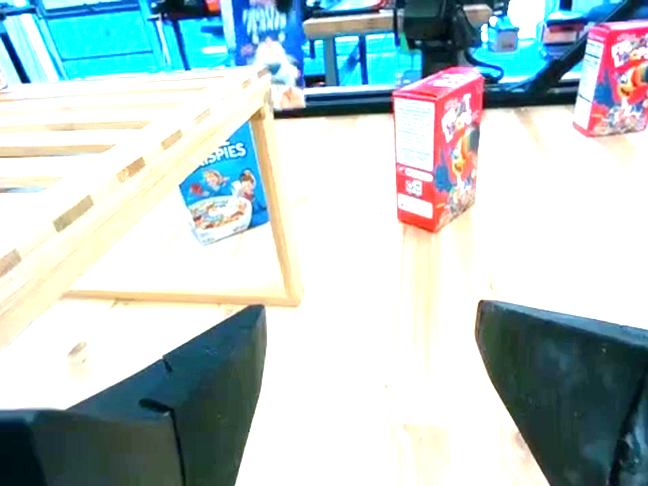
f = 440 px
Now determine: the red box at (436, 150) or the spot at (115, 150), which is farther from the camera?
the red box at (436, 150)
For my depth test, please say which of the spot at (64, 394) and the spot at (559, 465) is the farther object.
the spot at (64, 394)
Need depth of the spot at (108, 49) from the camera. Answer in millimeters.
approximately 3983 mm
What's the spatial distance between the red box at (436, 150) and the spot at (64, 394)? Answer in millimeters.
approximately 329 mm
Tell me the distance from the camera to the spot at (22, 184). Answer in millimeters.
approximately 141 mm
